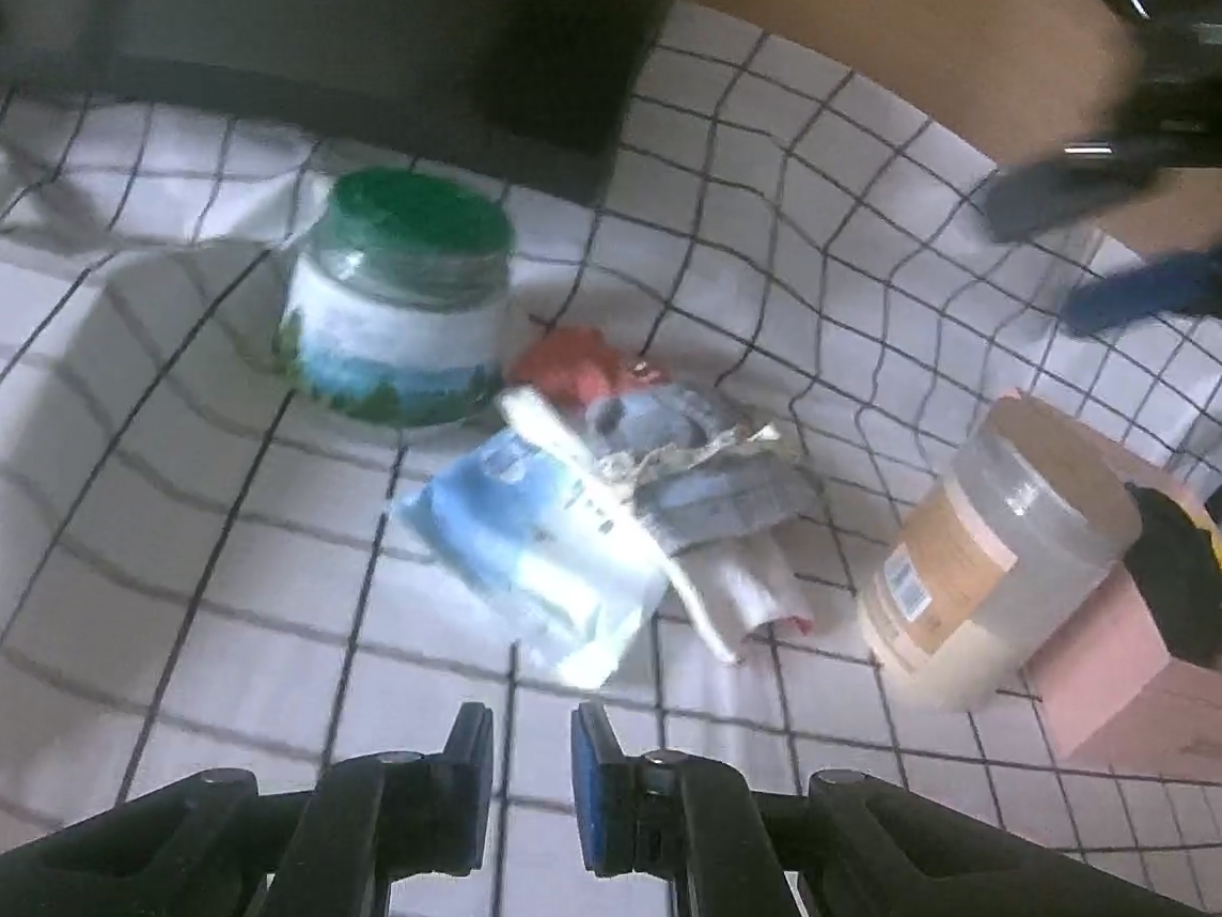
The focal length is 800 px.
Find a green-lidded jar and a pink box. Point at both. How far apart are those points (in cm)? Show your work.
Green-lidded jar: pixel (398, 305), depth ≈ 24.1 cm
Pink box: pixel (1188, 677), depth ≈ 23.8 cm
Offset across the image ≈ 33.6 cm
Depth offset = 24.1 - 23.8 = 0.3 cm
Distance = √(offset across the image² + depth offset²) = √(33.6² + 0.3²) = 33.6 cm
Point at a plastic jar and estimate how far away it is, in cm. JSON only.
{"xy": [986, 550], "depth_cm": 23.6}
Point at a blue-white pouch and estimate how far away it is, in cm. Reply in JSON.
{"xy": [537, 561], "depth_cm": 24.7}
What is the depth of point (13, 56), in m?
0.239
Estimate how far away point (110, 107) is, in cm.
32.6
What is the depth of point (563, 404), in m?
0.281
